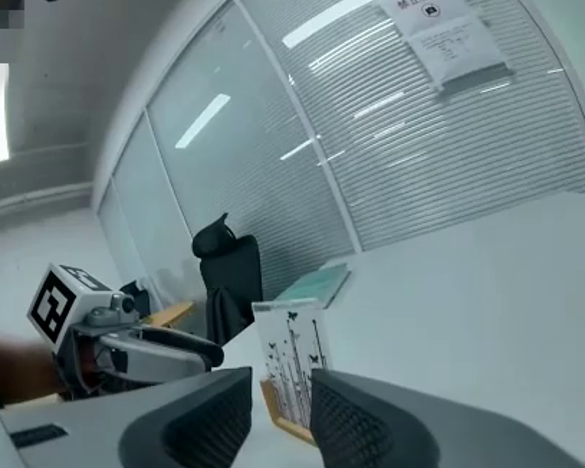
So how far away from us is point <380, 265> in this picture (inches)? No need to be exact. 25
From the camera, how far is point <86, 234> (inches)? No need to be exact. 94
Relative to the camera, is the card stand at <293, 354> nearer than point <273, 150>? yes
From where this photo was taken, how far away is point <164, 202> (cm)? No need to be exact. 155
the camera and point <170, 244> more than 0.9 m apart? yes
